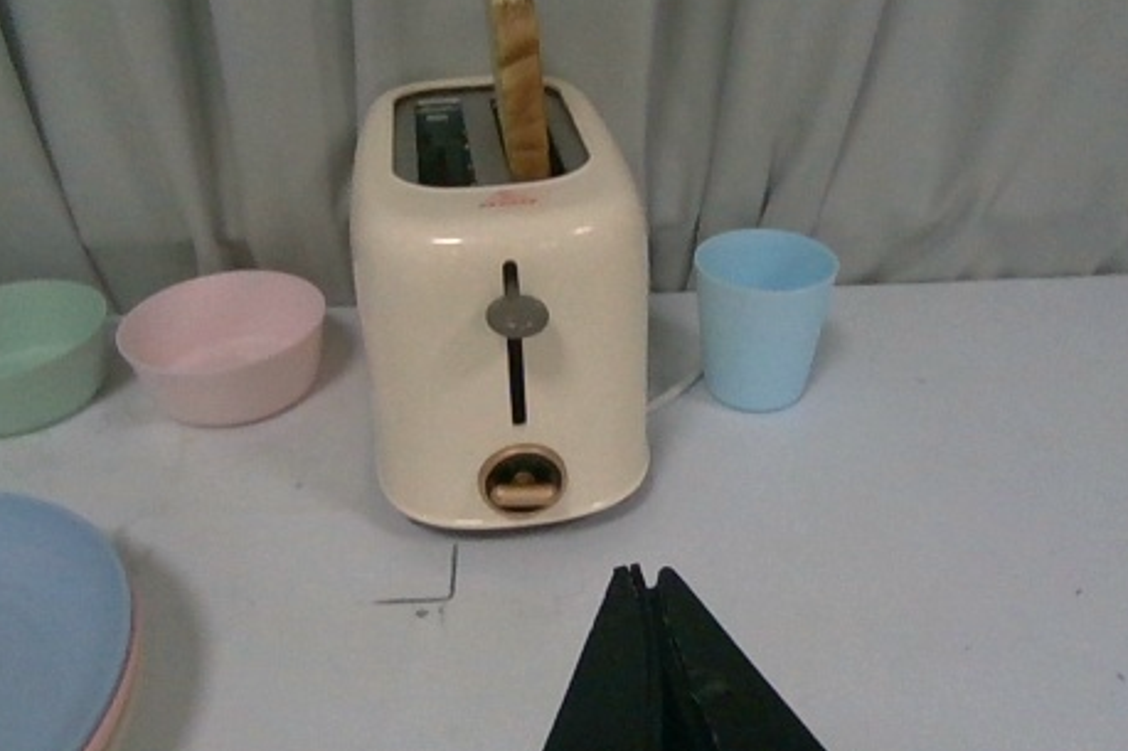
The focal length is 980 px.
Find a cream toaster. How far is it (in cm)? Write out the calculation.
Pixel: (501, 286)
Edge pixels: (361, 313), (646, 291)
Span in the image = sqrt((646 - 361)^2 + (313 - 291)^2) = 286 px
Real span: about 12.4 cm
Depth = focal length * real span / span in the image = 980 * 12.4 / 286 = 42.5 cm
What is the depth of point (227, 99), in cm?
57.5
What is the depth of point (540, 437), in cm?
43.4
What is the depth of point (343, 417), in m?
0.567
